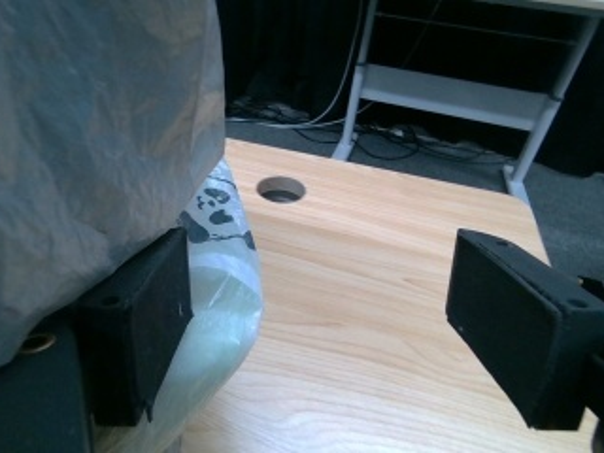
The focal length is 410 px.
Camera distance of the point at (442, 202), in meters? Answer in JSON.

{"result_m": 0.422}

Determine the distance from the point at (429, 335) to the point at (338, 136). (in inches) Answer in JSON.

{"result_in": 68.5}

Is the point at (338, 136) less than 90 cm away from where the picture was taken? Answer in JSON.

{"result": false}

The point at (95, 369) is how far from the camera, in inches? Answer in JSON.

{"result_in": 2.4}

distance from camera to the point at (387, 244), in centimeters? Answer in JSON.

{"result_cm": 36.0}

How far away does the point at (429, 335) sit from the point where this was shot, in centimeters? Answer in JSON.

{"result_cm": 28.5}

